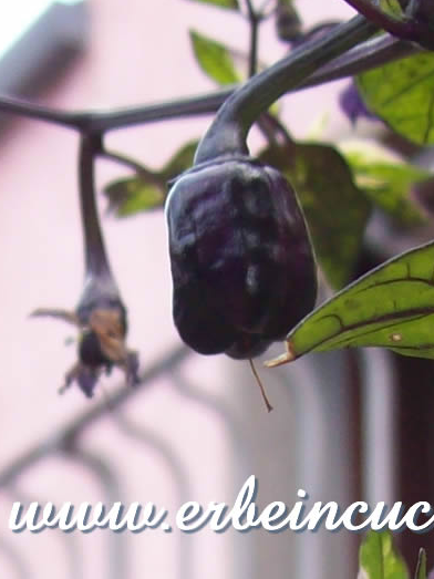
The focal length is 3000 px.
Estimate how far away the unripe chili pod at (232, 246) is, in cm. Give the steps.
Edges: (241, 156), (241, 359)
Physical span ≈ 2.1 cm
Apparent span = 359 - 156 = 203 px
Distance = focal length × physical span / apparent span = 3000 × 2.1 / 203 = 31.0 cm
